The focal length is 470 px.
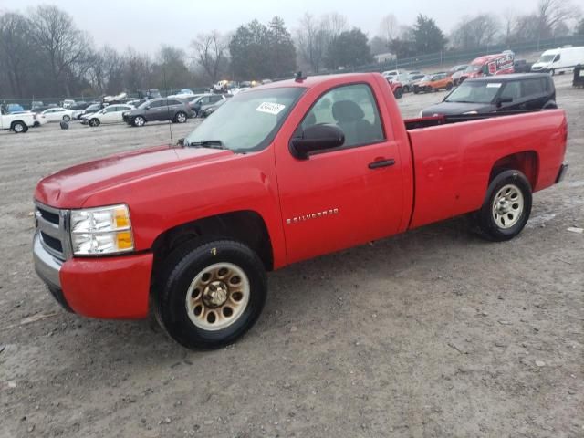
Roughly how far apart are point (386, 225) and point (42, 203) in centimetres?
271

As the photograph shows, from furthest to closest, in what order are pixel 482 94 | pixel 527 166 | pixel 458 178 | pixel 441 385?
pixel 482 94, pixel 527 166, pixel 458 178, pixel 441 385

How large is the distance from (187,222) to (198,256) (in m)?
0.24

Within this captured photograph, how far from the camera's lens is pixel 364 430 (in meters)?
2.56

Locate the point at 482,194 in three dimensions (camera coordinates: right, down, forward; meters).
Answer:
(1.91, -0.24, 4.73)

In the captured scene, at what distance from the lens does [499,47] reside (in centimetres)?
7475

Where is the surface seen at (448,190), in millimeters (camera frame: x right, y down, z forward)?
(1465, -269, 4410)

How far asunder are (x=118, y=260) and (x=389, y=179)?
7.40 feet

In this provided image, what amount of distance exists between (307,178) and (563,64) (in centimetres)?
4657

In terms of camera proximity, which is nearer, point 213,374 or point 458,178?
point 213,374

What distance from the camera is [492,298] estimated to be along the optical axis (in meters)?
3.88

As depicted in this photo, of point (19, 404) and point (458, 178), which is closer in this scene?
point (19, 404)

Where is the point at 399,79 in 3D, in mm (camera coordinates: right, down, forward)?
(10202, -13241, 44812)

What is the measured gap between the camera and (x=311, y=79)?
412 cm

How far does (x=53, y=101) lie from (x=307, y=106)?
72482mm

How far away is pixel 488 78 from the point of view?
12.6m

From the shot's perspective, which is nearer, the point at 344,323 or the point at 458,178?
the point at 344,323

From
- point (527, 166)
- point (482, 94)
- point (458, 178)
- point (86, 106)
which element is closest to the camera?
point (458, 178)

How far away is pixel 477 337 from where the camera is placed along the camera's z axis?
335 centimetres

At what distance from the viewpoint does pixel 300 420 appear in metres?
2.67

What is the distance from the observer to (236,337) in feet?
11.3

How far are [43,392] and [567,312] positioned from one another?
377cm

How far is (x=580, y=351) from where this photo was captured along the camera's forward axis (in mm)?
3092
